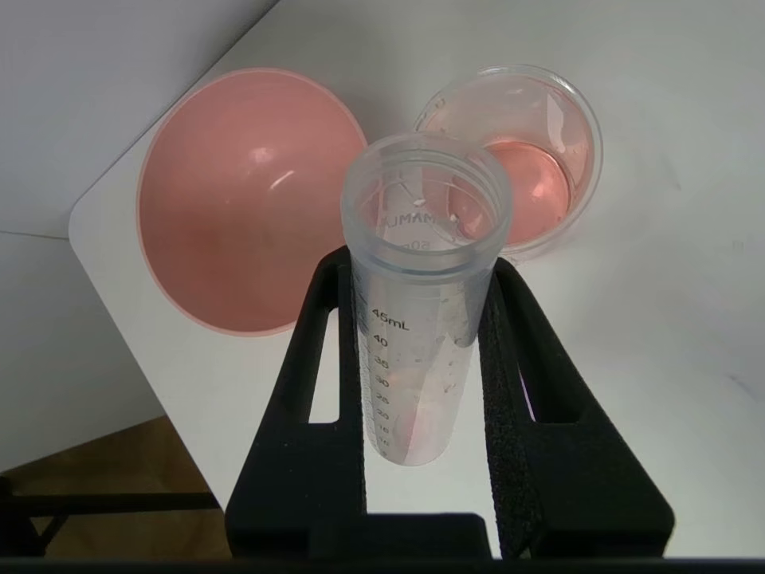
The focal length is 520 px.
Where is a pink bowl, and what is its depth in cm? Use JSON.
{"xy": [256, 148], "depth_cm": 33.8}
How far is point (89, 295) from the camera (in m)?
0.515
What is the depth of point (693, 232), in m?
0.288
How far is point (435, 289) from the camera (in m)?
0.104
